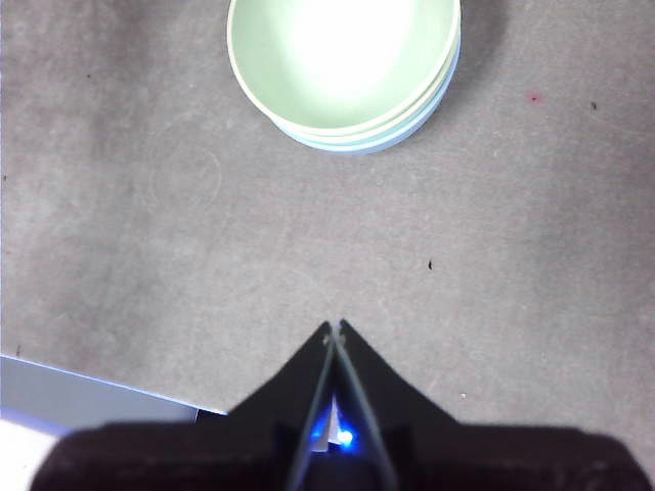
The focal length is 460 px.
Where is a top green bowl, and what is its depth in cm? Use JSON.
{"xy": [343, 64], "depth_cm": 35.2}
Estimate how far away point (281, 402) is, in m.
0.086
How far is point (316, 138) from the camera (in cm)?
27.6
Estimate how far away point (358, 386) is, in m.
0.092
